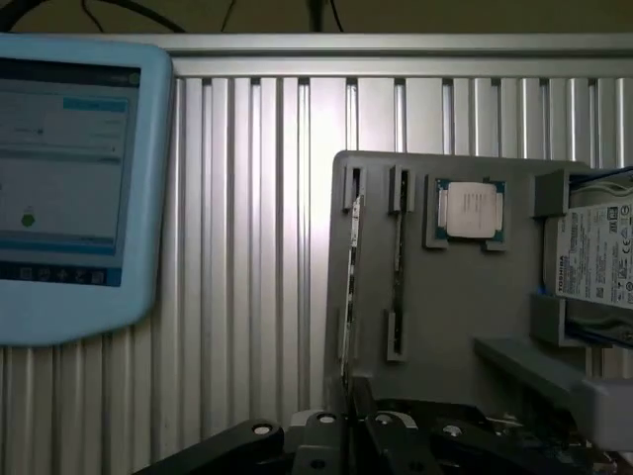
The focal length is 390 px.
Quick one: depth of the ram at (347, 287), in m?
About 0.305 metres
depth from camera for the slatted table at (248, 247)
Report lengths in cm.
About 31.8 centimetres
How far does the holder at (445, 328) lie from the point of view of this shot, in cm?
About 30.6 centimetres
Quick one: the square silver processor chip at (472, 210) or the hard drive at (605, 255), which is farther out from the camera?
The square silver processor chip
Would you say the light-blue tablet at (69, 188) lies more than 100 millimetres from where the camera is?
Yes
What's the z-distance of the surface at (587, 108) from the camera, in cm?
About 32.0 centimetres
